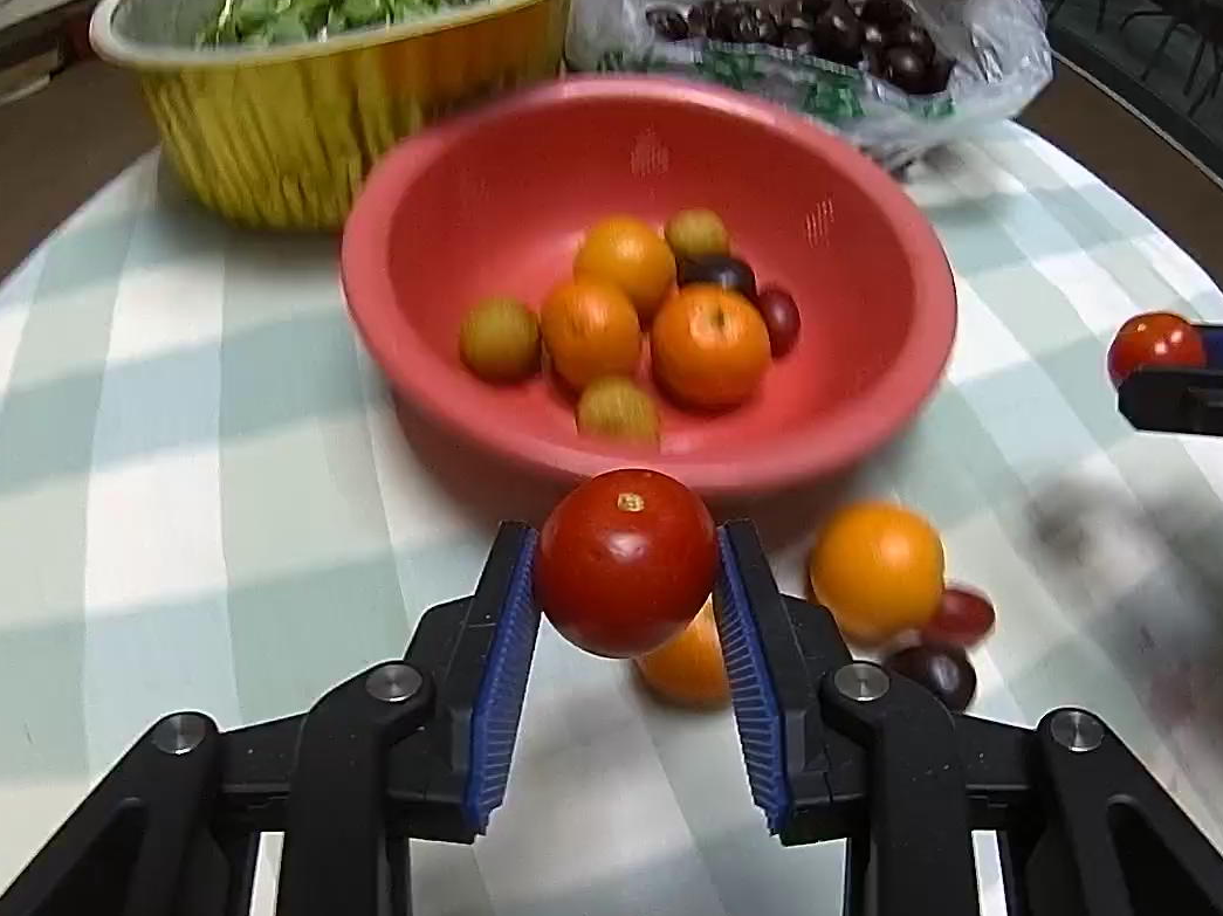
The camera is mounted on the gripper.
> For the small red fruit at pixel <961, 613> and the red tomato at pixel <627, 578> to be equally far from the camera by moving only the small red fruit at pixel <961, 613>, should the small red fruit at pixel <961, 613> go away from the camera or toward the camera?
toward the camera
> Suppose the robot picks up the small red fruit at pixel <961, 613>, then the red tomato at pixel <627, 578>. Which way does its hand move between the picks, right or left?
left
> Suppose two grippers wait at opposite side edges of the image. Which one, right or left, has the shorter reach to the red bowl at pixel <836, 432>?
right
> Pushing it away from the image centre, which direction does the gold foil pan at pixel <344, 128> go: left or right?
left
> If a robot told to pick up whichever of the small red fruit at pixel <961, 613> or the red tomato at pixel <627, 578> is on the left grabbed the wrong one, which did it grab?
the small red fruit
